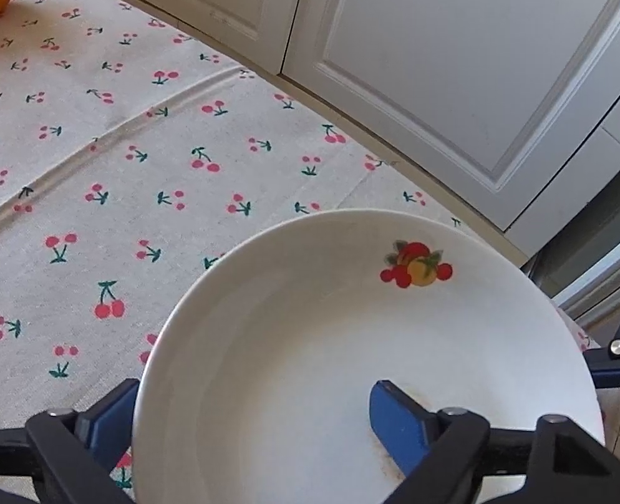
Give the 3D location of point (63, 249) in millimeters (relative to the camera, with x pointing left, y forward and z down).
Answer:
(106, 181, -2)

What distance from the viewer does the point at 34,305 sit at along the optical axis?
16.5 cm

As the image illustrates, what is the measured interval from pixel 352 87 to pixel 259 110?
2.350 feet

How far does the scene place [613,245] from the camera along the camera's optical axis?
0.706m

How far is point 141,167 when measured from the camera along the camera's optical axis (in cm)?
21.5

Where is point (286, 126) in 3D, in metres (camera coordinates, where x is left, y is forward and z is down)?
(0.012, 0.256, -0.071)

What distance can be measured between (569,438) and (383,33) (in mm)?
842

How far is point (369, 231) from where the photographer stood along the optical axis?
0.175 meters

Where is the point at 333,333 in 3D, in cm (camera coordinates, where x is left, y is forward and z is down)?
(-0.9, 17.2, 3.0)

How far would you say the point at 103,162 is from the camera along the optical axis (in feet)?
0.692

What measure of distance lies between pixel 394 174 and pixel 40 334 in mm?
196

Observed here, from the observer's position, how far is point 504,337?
180 millimetres

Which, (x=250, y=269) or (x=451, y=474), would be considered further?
(x=250, y=269)

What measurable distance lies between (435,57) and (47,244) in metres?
0.757

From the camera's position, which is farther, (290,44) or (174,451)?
(290,44)

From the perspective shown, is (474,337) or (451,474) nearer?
(451,474)

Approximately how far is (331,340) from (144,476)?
0.282 feet

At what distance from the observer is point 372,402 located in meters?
0.142

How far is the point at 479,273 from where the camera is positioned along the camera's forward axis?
0.596ft

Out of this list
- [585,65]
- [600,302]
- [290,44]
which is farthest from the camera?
[290,44]

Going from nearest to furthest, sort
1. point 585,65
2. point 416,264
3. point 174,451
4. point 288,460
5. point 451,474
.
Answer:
point 451,474 < point 174,451 < point 288,460 < point 416,264 < point 585,65

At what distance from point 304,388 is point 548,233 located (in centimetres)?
83.2

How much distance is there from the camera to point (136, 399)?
118mm
